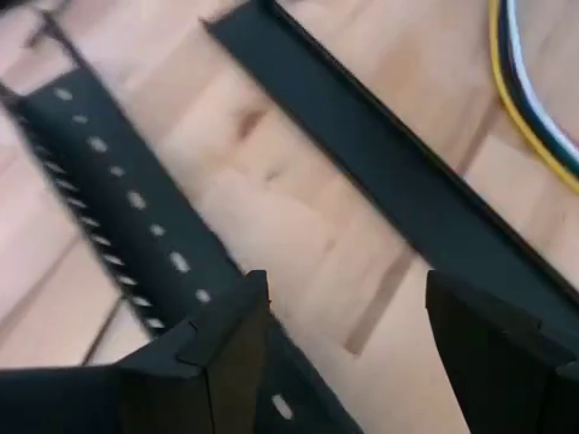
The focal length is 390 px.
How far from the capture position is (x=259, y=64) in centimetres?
27.5

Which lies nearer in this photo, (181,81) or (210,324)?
(210,324)

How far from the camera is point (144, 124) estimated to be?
266mm

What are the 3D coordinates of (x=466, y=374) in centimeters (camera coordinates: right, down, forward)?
(3.8, 3.4, 8.1)

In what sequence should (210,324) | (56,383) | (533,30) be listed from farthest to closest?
(533,30) → (210,324) → (56,383)

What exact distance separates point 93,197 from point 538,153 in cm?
28.3

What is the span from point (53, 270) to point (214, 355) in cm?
21.8

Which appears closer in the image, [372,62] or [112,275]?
[112,275]

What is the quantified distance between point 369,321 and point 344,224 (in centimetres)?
5.8

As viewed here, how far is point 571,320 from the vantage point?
0.688 feet

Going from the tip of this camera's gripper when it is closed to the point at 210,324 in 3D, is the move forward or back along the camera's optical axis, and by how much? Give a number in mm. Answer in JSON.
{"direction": "back", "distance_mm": 36}

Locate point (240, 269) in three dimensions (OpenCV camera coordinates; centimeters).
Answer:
(-2.8, 3.1, 23.2)

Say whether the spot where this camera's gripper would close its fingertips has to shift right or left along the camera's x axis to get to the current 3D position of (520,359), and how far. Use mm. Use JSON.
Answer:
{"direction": "right", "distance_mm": 21}

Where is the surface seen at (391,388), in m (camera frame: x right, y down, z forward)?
(0.055, 0.093, 0.206)

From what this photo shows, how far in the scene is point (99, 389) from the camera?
0.117 feet

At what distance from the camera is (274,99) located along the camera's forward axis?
0.266 meters

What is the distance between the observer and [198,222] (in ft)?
0.788

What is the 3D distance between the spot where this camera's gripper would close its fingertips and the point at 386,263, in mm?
125

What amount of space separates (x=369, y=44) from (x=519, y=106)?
0.111 meters

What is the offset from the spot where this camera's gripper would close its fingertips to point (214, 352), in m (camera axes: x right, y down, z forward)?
(-0.030, 0.001, -0.046)

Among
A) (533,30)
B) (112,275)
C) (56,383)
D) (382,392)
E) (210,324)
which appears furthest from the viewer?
(533,30)

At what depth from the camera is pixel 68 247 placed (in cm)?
24.3

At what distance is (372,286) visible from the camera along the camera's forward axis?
0.224 metres

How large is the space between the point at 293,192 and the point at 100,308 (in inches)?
5.13

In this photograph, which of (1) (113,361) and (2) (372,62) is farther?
(2) (372,62)

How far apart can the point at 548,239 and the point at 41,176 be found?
0.319 m

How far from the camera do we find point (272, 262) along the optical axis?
9.12 inches
